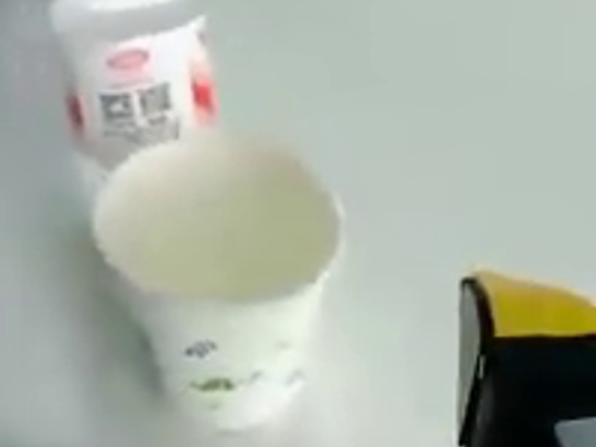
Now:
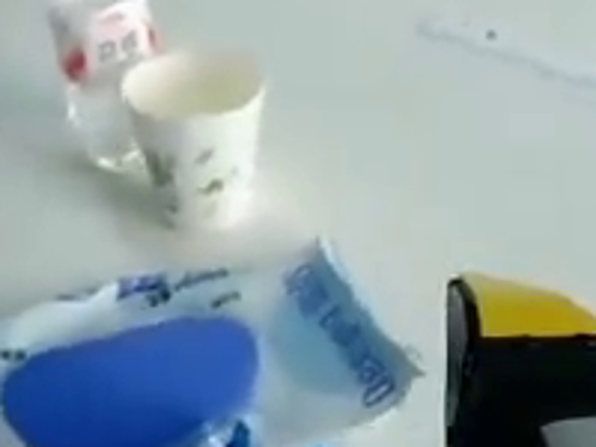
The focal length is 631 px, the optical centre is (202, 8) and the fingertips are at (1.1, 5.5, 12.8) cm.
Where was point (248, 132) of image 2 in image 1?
[297, 321]
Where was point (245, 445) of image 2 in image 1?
out of view
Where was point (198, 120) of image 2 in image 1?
[198, 304]
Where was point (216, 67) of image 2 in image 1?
[250, 209]
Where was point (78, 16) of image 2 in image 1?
[78, 46]
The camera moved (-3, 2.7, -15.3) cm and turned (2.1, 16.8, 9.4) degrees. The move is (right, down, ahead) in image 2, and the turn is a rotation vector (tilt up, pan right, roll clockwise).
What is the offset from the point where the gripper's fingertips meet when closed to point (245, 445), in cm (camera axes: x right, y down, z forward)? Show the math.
In image 1: out of view, so can't triangulate
Estimated depth ~ 17.7 cm
Right of the camera ~ 1.5 cm
Down from the camera ~ 14.9 cm
From the fingertips = (right, down, depth) - fingertips = (1.5, 14.9, 17.7) - (1.1, 5.5, 12.8) = (0.4, 9.4, 4.9) cm
Between the fingers? no
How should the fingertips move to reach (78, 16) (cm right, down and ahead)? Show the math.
In image 1: (78, 46)
Lens distortion: small
Corrected for the turn = (78, 46) rotated by (-2.1, -16.8, -9.4) degrees = (-121, 113)
Parallax in x = -121 - 78 = -199 px
Pixels from centre = -121 - 202 = -323 px
Depth = (focal length * move right - pixels from centre * move ahead) / parallax = (631 * (-3) - (-323) * (-15.3)) / (-199) = (-1893 - 4941.9) / (-199) = -6834.9 / (-199) = 34.3 cm
Right of the camera = (x - centre x) * depth / focal length = (78 - 202) * 34.3 / 631 = -6.7 cm
Down from the camera = (y - centre y) * depth / focal length = (16 - 8) * 34.3 / 631 = 0.4 cm
From the fingertips = (right, down, depth) - fingertips = (-6.7, 0.4, 34.3) - (1.1, 5.5, 12.8) = (-7.8, -5.1, 21.5) cm
Between the fingers? no
